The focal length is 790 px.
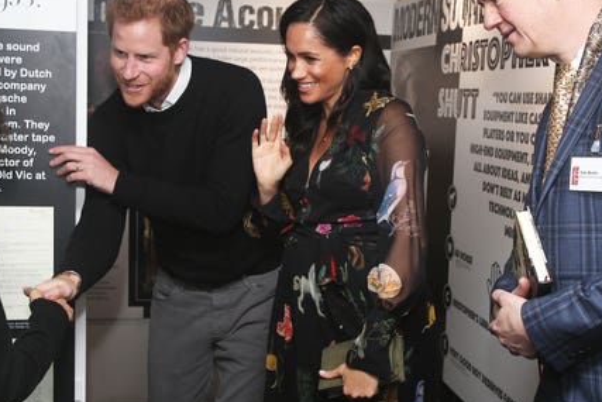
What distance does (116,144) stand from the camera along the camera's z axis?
2454mm

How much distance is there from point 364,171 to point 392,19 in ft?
7.44

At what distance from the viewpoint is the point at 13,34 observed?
182 cm

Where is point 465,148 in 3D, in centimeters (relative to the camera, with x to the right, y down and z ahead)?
(68, -21, 323)

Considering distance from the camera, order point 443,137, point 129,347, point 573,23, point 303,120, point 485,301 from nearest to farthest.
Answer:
point 573,23 < point 303,120 < point 485,301 < point 443,137 < point 129,347

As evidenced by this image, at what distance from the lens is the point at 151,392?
2553mm

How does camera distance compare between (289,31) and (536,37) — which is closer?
(536,37)

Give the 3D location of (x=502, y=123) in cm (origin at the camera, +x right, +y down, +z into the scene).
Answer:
(73, -28, 284)

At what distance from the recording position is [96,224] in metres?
2.10

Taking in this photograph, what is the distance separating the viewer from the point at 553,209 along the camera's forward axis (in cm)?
142

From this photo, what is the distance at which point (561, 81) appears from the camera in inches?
58.8

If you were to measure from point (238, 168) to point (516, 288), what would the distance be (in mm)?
1040

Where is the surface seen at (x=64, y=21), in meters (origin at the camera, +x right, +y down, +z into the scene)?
(-0.55, -0.42, 1.84)

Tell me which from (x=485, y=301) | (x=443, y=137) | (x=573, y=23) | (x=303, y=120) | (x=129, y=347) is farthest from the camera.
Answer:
(x=129, y=347)

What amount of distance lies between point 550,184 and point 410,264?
2.03ft

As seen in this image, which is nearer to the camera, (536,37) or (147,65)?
(536,37)

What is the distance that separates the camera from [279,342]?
2266 millimetres

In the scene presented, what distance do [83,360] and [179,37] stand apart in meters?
0.96

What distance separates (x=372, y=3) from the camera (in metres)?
4.11

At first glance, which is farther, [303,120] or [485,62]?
[485,62]

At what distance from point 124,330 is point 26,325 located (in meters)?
2.35

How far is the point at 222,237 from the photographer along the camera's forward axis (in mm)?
2434

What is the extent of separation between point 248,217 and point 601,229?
1296mm
